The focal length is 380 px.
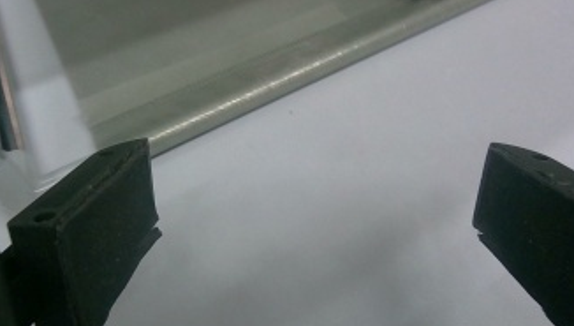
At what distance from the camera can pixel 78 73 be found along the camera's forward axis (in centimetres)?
18.5

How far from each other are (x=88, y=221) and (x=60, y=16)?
20.3cm

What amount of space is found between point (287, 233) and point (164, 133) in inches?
2.67

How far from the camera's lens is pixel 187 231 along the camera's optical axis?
13.2cm

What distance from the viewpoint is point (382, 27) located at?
0.196 metres

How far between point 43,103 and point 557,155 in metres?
0.219

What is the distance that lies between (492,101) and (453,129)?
0.086 feet

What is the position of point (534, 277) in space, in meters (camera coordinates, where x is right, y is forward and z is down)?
(0.051, 0.080, 0.024)

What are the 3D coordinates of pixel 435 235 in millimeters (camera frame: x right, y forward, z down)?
(50, 129, 24)

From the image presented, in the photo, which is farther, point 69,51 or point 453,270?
point 69,51

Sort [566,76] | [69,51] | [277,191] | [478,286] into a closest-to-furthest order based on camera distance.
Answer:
1. [478,286]
2. [277,191]
3. [566,76]
4. [69,51]

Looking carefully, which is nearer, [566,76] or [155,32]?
[566,76]

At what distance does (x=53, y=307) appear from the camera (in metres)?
0.067

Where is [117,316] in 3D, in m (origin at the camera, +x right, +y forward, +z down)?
(-0.052, 0.116, 0.046)

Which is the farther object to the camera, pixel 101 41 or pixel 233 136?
pixel 101 41

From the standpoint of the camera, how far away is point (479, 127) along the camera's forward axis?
157 mm

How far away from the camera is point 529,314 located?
11.3 cm

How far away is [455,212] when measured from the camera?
0.440ft

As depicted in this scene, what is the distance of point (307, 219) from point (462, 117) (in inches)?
3.21

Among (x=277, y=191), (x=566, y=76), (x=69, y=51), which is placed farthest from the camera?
(x=69, y=51)

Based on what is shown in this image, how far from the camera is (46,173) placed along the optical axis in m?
0.147

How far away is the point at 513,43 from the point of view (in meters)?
0.190

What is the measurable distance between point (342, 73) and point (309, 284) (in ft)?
0.334
